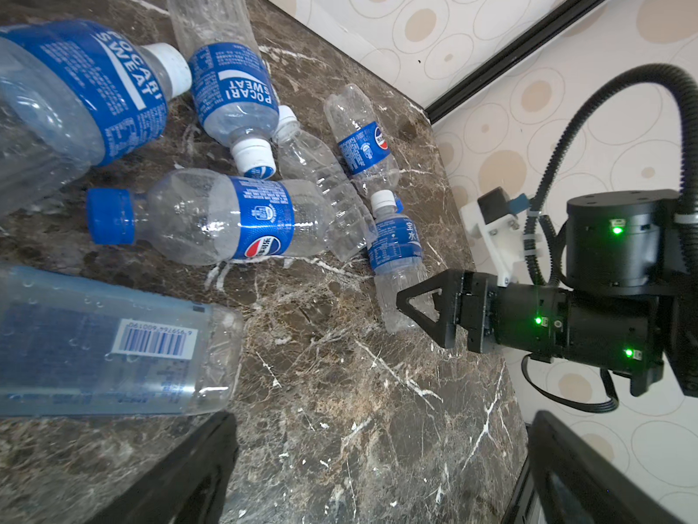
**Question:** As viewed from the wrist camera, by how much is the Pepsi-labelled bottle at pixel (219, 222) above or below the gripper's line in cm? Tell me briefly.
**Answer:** Estimate: 2.4 centimetres up.

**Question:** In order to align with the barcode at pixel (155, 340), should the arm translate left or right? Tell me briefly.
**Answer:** Left!

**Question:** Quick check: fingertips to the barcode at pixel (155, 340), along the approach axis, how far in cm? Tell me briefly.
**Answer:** About 5.1 centimetres.

